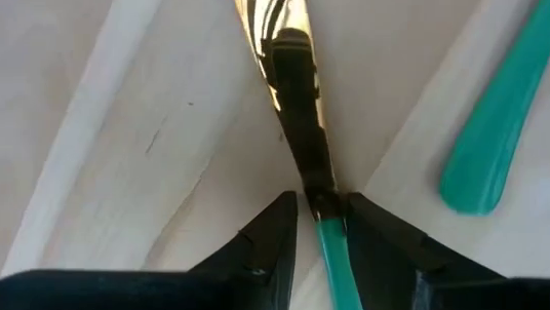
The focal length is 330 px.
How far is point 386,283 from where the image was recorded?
6.8cm

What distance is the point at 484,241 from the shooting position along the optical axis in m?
0.110

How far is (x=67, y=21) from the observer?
0.097m

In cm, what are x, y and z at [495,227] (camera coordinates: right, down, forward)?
(7.4, 2.4, 10.9)

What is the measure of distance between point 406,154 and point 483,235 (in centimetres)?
4.0

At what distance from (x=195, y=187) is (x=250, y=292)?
67 millimetres

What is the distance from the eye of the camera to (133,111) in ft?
0.336

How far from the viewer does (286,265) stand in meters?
0.080

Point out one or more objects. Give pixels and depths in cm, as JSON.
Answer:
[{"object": "spoon", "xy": [291, 87], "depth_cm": 9.8}]

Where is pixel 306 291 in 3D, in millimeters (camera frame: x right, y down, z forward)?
(11, 47, 116)

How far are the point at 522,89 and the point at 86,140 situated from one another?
134 millimetres

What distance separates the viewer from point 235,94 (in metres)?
0.101

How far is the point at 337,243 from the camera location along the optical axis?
0.109m

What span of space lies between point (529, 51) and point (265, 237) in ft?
0.306

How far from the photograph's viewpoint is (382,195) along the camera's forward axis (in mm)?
107
